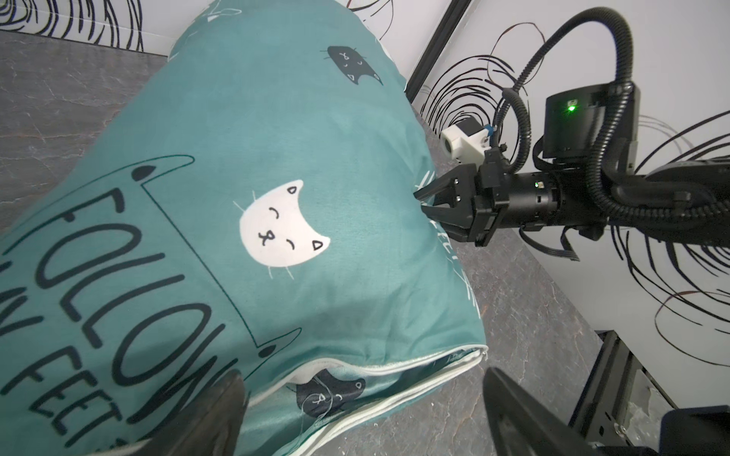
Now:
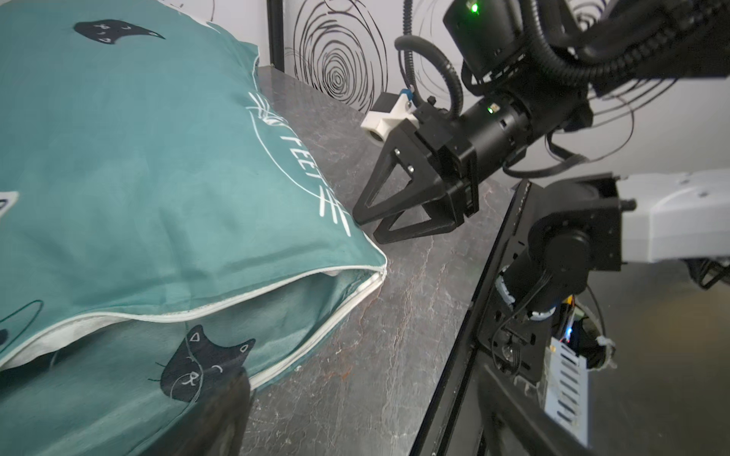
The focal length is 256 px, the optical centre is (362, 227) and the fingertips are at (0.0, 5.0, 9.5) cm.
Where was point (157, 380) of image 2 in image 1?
[295, 391]
